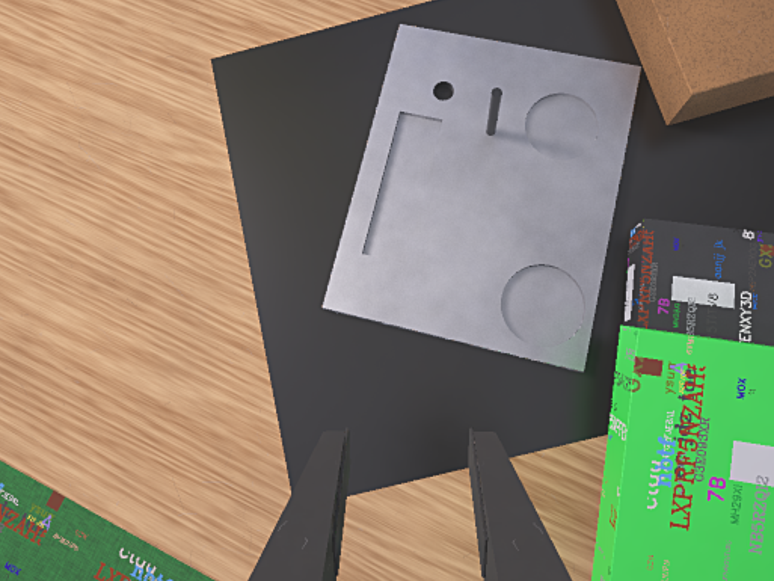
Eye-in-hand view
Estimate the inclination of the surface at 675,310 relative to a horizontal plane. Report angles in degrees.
0
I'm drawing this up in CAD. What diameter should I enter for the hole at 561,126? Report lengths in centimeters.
4.9
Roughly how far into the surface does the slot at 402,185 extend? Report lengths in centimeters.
0.5
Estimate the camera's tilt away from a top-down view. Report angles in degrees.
11
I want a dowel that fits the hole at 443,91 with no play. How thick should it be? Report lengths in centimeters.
1.5
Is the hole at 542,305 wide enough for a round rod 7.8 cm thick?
no
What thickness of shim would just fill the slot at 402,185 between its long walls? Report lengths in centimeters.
3.1
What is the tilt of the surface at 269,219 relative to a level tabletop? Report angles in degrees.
0
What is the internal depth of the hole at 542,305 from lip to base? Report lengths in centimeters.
0.5
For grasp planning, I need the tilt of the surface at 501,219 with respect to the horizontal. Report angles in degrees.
0
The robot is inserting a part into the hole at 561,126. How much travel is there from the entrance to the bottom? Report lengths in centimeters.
0.4
